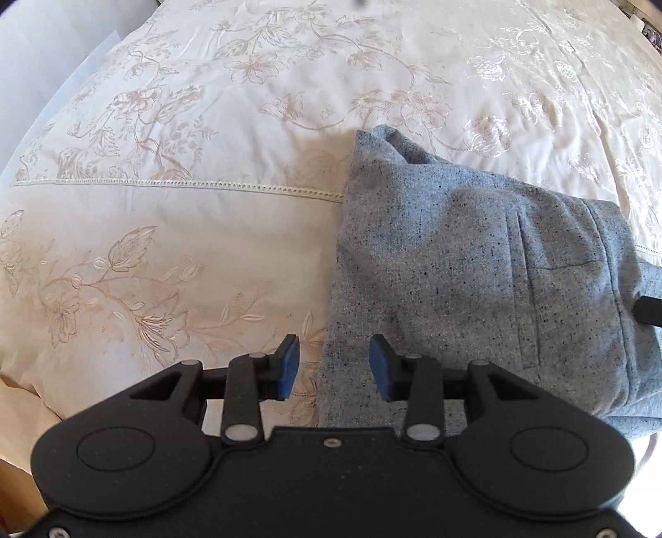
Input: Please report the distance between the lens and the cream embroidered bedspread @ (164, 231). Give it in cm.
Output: I'd say 23.4 cm.
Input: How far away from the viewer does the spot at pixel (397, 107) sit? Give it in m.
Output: About 0.270 m from the camera.
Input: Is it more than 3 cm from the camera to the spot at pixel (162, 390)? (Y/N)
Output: Y
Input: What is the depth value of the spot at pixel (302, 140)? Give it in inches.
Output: The spot at pixel (302, 140) sits about 10.1 in away.
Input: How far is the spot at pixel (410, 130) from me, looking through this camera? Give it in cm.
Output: Depth: 26.1 cm.
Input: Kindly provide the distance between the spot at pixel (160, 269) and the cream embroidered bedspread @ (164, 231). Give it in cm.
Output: Roughly 3.4 cm in a straight line.
